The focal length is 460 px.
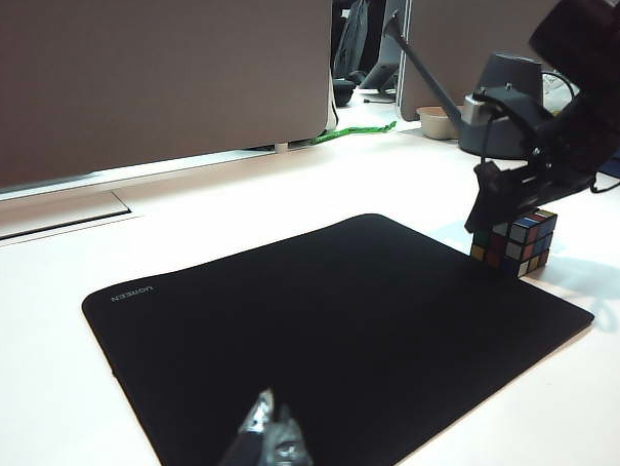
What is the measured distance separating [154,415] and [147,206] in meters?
0.376

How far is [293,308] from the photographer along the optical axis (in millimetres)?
410

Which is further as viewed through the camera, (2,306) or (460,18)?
(460,18)

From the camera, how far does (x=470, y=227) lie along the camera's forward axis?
0.476 metres

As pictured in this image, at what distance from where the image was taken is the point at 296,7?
77.3cm

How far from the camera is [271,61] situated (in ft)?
2.567

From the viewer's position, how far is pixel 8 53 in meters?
0.576

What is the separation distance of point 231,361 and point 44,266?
10.16 inches

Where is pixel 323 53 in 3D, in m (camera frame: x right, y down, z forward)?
(0.024, -0.319, 0.836)

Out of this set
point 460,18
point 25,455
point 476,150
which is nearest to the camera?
point 25,455

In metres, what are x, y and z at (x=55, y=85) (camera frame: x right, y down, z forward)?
(-0.332, -0.192, 0.618)

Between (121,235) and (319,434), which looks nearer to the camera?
(319,434)

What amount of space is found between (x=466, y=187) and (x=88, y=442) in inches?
23.82

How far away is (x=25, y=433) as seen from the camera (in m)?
0.293

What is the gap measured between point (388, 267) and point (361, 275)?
3.5 cm

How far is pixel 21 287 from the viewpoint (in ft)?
1.454

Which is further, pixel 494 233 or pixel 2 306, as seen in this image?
pixel 494 233

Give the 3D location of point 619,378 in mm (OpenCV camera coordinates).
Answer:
(230, 108, 342)

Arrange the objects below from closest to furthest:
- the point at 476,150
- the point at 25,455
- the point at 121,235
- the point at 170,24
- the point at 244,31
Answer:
the point at 25,455
the point at 121,235
the point at 170,24
the point at 244,31
the point at 476,150

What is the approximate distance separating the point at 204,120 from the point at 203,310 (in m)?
0.434

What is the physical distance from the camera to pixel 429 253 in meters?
0.510

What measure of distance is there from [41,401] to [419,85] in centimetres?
91.0

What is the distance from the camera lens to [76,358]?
1.170 feet
